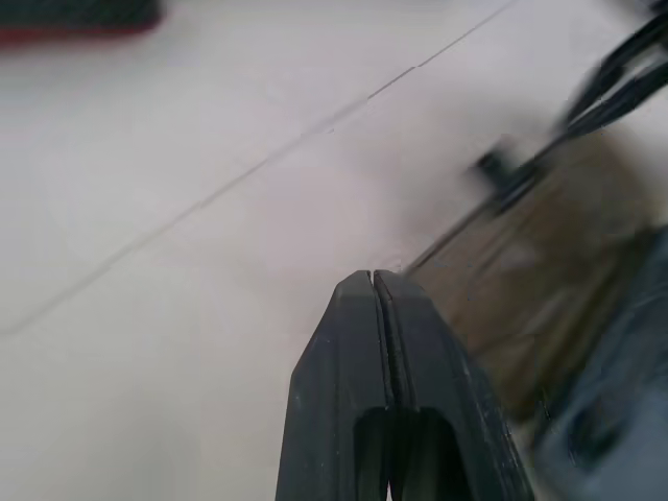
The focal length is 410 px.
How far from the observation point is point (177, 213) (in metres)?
0.233

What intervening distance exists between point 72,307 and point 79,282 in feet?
0.046

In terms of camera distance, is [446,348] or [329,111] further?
[329,111]

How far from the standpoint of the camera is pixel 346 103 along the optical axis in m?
0.316

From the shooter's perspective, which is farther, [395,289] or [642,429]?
[642,429]

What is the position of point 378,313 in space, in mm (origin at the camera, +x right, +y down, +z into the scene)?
(8, 11, 74)

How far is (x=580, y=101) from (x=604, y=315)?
12.2cm

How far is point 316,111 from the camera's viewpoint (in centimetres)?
30.7

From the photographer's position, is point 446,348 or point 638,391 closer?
point 446,348

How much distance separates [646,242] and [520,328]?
0.391ft

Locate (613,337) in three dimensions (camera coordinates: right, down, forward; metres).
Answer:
(0.142, 0.044, 0.207)

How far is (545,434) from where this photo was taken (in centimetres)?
17.7

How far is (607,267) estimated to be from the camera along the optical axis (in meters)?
0.235

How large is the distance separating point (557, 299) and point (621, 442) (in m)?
0.071

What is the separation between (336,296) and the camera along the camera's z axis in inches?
3.17

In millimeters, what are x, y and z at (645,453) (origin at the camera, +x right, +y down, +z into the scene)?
(132, 86, 172)

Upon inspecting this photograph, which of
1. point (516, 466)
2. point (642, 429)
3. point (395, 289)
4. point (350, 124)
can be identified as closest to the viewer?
point (516, 466)

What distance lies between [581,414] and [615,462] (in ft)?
0.068

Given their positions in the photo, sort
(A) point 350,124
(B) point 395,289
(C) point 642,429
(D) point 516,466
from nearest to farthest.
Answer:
(D) point 516,466 < (B) point 395,289 < (C) point 642,429 < (A) point 350,124

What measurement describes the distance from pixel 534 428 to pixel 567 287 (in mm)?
81

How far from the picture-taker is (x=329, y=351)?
2.64 inches

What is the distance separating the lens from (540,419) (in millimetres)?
183

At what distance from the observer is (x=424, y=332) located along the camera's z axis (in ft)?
0.227
